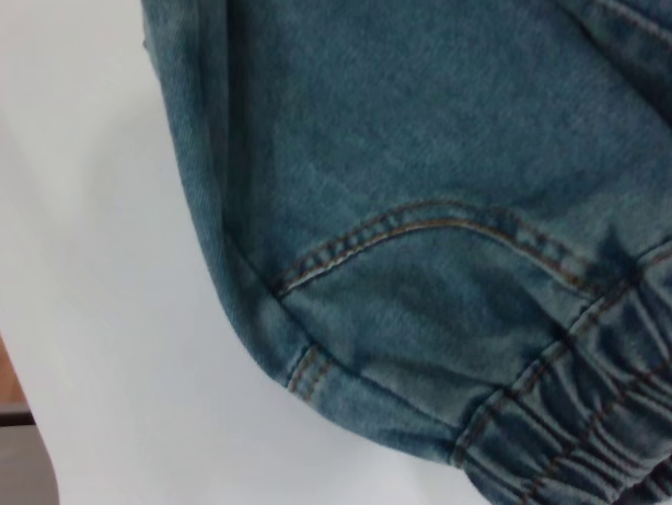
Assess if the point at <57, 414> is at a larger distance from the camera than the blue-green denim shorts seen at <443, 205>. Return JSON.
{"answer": true}
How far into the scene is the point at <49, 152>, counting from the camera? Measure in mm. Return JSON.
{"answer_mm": 312}
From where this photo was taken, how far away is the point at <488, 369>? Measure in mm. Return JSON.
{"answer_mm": 225}
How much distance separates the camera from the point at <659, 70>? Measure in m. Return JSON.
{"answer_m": 0.211}
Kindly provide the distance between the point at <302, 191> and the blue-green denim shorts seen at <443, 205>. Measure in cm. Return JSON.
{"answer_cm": 5.4}
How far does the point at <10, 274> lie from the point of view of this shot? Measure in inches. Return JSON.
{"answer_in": 12.2}
